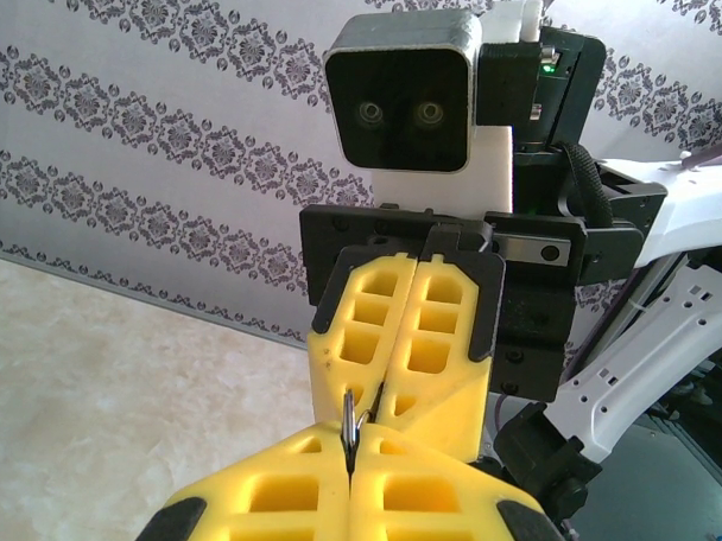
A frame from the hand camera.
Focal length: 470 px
depth to the point at (39, 75) - 22.4 in
sensor-to-point at (283, 185) distance - 25.6 in
the point at (283, 185) to the point at (267, 338) straight line - 8.6 in
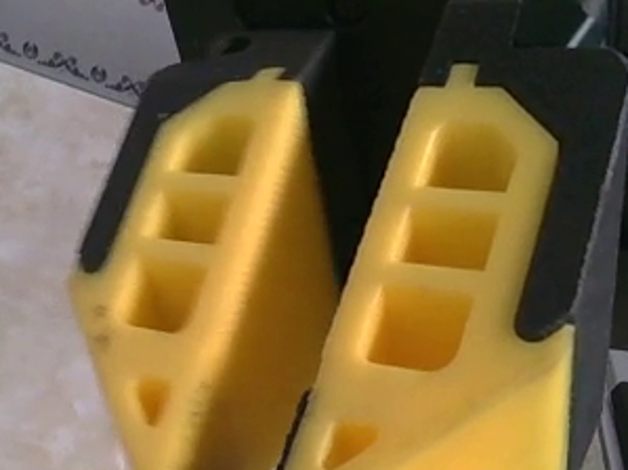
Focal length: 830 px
depth to the point at (284, 78) - 4.7 in
sensor-to-point at (391, 15) distance - 5.1 in
the point at (61, 372) to the point at (208, 223) straight line - 13.0 in
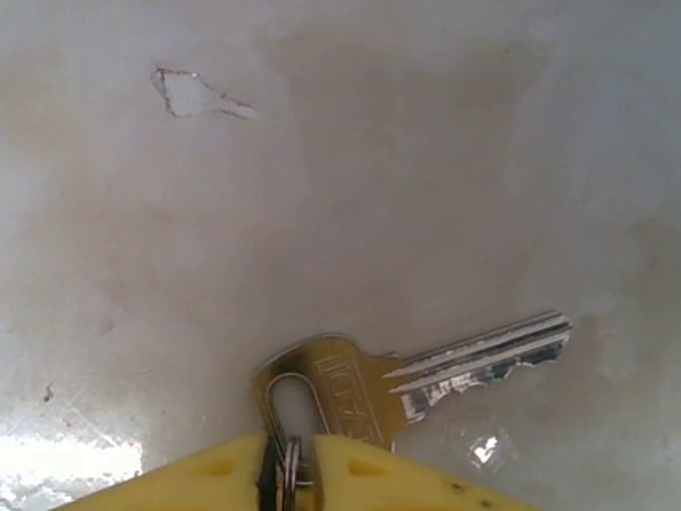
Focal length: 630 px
depth to the point at (8, 181) - 3.8 in
sensor-to-point at (169, 220) distance - 3.9 in
the point at (169, 220) to the point at (568, 148) straight line - 2.5 in
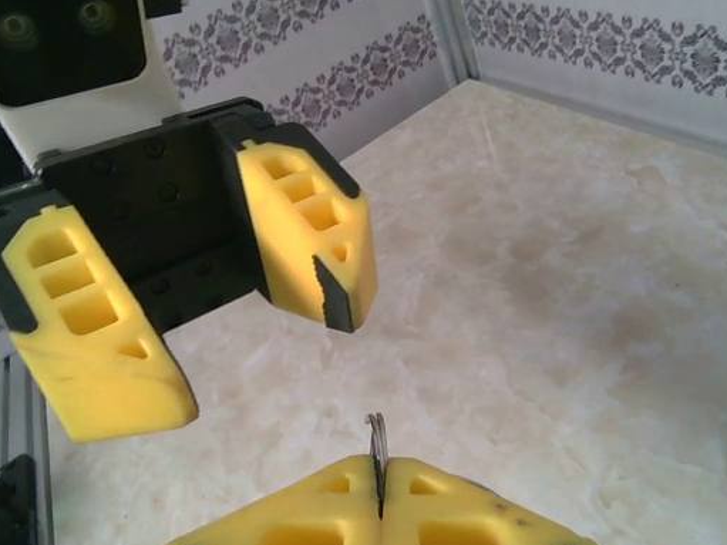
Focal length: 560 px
depth to the point at (330, 23) - 29.9 in
sensor-to-point at (199, 242) distance - 7.8 in
the point at (93, 57) to the point at (215, 51) straight line - 23.7 in
